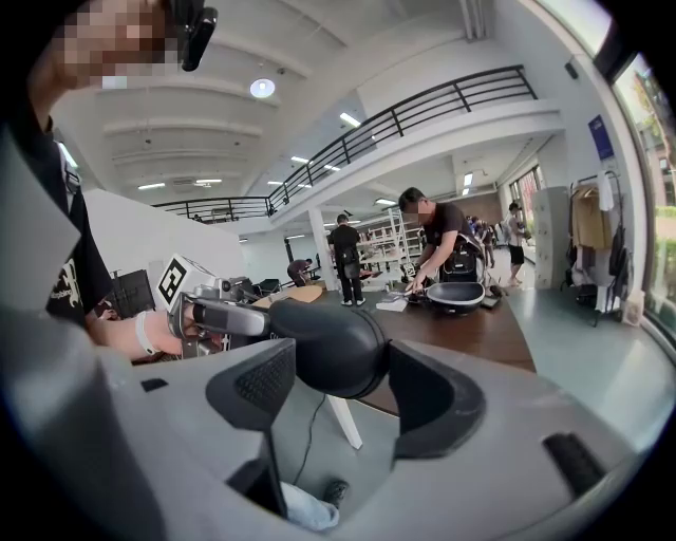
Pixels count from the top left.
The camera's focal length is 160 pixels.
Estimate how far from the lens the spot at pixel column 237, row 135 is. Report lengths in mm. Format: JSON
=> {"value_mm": 3477}
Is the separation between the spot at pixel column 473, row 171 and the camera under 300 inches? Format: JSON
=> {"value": true}
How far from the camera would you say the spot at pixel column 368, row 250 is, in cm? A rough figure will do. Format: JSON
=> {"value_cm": 400}
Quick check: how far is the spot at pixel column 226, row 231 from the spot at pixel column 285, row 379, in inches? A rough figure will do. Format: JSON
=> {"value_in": 171}
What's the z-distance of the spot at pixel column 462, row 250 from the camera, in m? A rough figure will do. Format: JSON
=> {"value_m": 1.00}
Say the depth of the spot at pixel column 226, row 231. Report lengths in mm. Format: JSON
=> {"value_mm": 3359}
